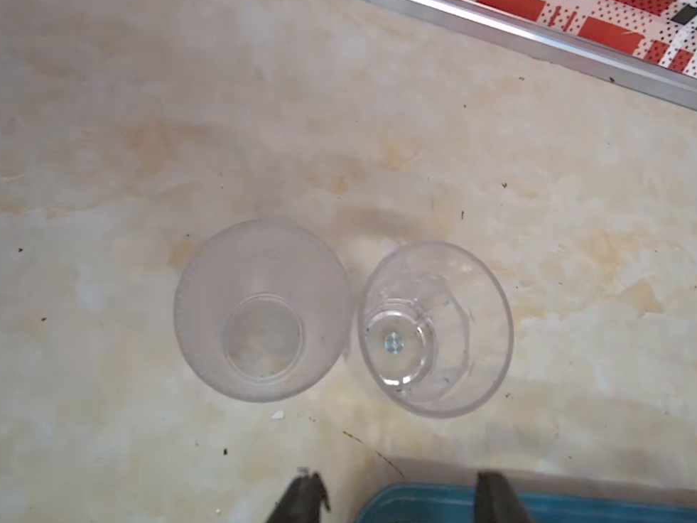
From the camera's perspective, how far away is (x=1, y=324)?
29.2cm

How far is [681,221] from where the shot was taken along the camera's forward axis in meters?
0.402

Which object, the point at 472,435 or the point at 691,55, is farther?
the point at 691,55

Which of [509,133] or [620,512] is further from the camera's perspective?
[509,133]

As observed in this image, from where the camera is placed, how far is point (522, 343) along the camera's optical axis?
345 millimetres

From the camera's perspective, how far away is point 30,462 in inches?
10.93

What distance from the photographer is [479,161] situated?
38.0 cm

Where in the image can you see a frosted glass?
[263,310]

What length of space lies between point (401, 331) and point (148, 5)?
0.952ft

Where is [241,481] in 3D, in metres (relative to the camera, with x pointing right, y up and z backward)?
(-0.059, -0.117, -0.292)

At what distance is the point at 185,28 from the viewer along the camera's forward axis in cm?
36.1

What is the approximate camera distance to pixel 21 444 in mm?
279

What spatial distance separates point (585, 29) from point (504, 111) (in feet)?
0.550

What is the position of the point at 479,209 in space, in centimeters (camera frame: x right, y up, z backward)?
(10.5, 3.9, -36.8)

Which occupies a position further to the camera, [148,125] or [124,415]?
[148,125]

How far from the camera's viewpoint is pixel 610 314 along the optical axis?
0.365 meters

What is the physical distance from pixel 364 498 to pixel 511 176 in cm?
24.9

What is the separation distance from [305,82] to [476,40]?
6.48 inches
